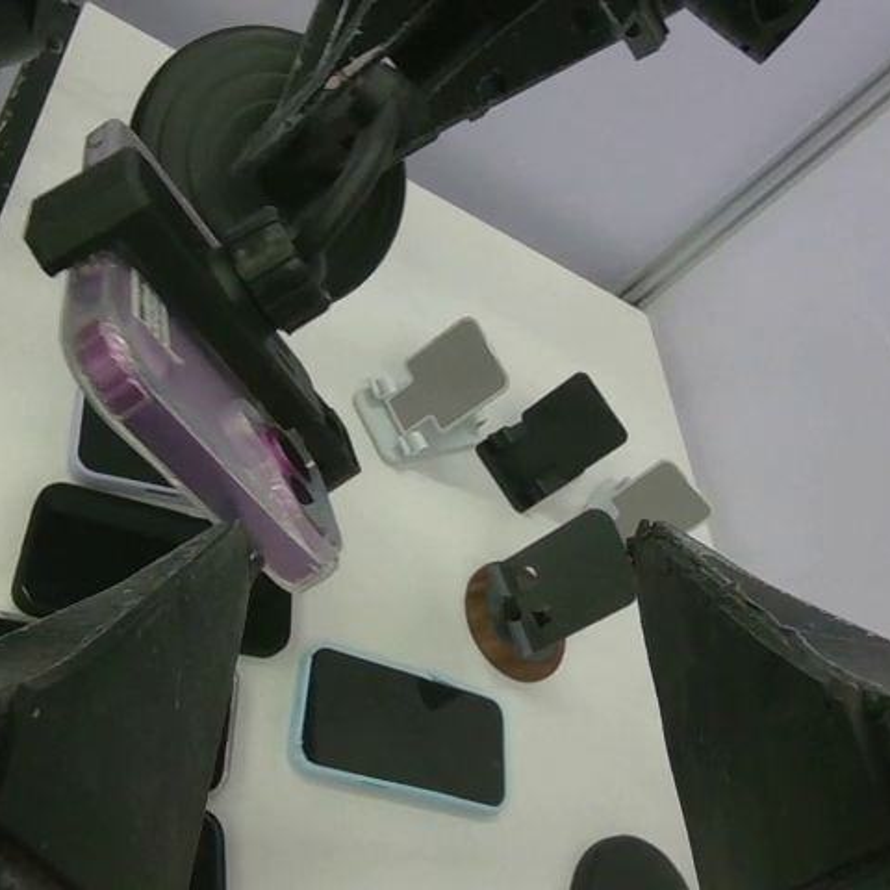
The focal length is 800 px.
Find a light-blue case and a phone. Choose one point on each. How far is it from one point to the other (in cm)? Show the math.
Light-blue case: at (390, 788), depth ≈ 45.9 cm
Phone: at (401, 733), depth ≈ 48.1 cm
Offset across the image ≈ 2.5 cm
Depth offset = 48.1 - 45.9 = 2.2 cm
Distance = √(offset across the image² + depth offset²) = √(2.5² + 2.2²) = 3.3 cm
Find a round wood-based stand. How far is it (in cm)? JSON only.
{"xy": [520, 666], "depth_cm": 56.9}
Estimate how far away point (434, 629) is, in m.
0.552
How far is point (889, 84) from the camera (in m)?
0.830
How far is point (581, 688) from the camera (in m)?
0.606
